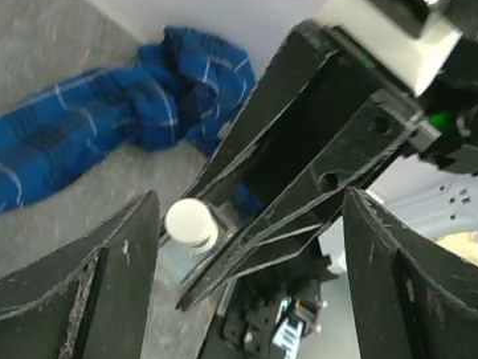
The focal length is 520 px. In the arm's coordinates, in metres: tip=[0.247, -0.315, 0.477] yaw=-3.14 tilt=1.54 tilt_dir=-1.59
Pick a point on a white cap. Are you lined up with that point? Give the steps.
White cap: at (188, 223)
Going straight down, the gripper lands at: (184, 251)
Error right in the image ≈ 0.000 m
Error up in the image ≈ 0.010 m
Image right, in the arm's axes = (cos(yaw), sin(yaw)) = (cos(-3.14), sin(-3.14)) = (-1.000, -0.002)
Image up, in the arm's axes = (-sin(yaw), cos(yaw)) = (0.002, -1.000)
Move = error right · image right + error up · image up = 0.000 · (-1.000, -0.002) + 0.010 · (0.002, -1.000) = (0.000, -0.010) m
Goal = tip + move = (0.247, -0.315) + (0.000, -0.010) = (0.247, -0.325) m
Length of the move = √(0.000² + (-0.010)²) = 0.010 m
Lined up (within 0.02 m)? 0.010 < 0.02, so yes
